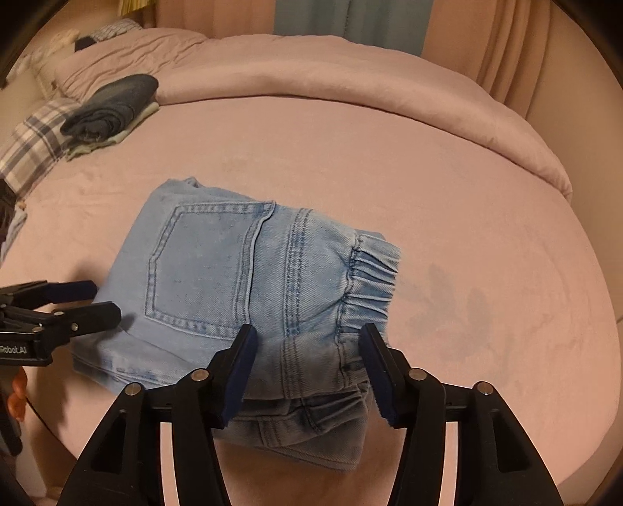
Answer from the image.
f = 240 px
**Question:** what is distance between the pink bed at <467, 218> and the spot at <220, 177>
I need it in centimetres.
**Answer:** roughly 28.8 centimetres

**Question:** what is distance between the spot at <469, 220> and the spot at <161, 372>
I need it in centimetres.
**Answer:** roughly 31.8 centimetres

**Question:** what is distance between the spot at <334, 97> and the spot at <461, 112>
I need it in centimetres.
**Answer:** roughly 26.2 centimetres

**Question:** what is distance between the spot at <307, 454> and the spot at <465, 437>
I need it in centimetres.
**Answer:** roughly 8.5 centimetres

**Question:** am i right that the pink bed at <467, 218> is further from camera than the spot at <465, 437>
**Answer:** yes

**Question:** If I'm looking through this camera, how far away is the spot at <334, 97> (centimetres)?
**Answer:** About 37.4 centimetres from the camera.

